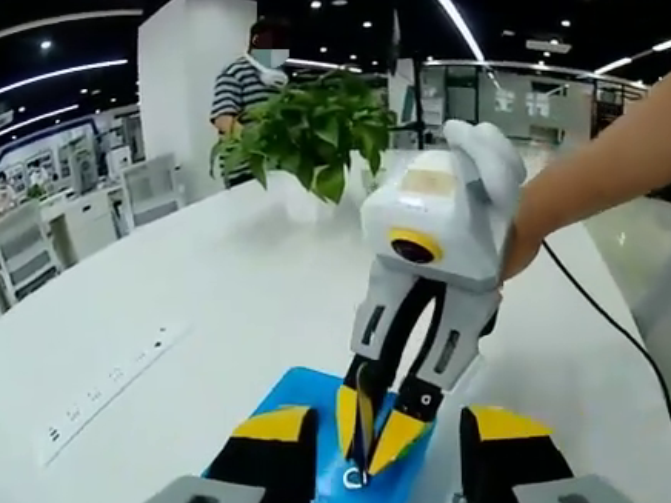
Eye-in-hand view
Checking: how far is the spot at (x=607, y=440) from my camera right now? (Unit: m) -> about 0.165 metres
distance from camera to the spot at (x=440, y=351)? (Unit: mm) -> about 169 millimetres
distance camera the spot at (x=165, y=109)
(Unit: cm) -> about 284.1 centimetres
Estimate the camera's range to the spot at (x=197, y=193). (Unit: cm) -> about 295.4 centimetres
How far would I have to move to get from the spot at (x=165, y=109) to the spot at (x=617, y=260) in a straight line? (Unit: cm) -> about 438.1 centimetres
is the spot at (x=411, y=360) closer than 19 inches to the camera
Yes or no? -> yes
